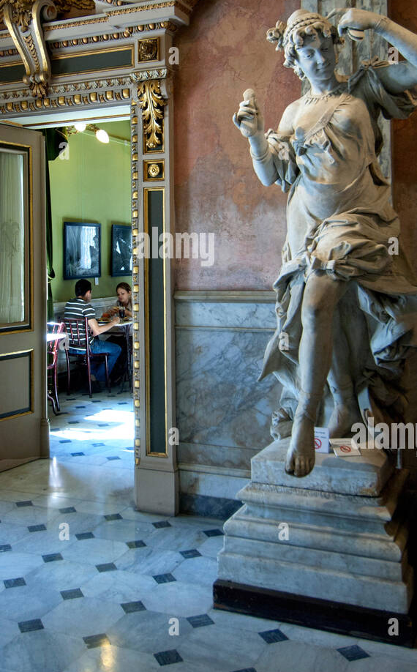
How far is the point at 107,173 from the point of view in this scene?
10822 millimetres

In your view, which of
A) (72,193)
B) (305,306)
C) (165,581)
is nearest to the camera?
(305,306)

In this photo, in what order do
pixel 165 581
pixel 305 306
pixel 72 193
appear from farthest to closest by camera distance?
pixel 72 193 > pixel 165 581 > pixel 305 306

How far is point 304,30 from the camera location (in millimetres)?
3093

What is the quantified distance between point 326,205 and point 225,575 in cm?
176

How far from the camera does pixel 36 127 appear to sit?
18.1 feet

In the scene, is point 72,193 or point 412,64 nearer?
point 412,64

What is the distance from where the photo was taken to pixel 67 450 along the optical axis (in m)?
6.16

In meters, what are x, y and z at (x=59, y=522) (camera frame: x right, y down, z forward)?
(-0.93, 1.16, 4.50)

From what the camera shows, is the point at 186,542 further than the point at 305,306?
Yes

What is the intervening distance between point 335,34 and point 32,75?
95.9 inches

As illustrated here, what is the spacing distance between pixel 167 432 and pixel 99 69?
96.9 inches

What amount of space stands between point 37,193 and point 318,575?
3.92 meters

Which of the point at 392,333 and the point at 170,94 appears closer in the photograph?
the point at 392,333

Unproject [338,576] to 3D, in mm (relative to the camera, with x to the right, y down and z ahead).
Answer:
(544, 1007, 3105)

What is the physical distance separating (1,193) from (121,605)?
3.39 m

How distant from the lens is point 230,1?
14.2ft

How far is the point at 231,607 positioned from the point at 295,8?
3334 millimetres

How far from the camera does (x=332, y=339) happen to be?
326 centimetres

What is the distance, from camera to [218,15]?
4359 mm

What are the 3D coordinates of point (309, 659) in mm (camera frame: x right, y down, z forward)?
(399, 1276, 2945)

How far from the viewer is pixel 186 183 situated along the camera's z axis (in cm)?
455

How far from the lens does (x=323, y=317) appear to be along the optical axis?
306 cm
